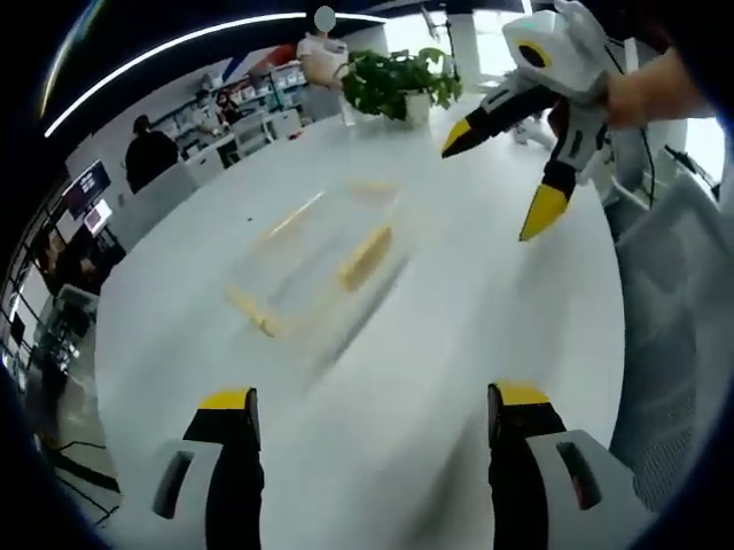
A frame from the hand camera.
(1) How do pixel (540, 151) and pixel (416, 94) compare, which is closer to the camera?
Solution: Pixel (540, 151), it seems.
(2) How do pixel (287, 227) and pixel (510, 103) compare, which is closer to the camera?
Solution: Pixel (510, 103), it seems.
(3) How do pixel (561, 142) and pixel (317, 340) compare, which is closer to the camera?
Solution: Pixel (561, 142), it seems.
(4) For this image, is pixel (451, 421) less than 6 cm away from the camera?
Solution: No.
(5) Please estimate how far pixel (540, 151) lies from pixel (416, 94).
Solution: About 37.9 cm, straight-line.
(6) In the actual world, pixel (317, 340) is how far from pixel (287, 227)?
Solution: Around 21.4 cm, point to point.
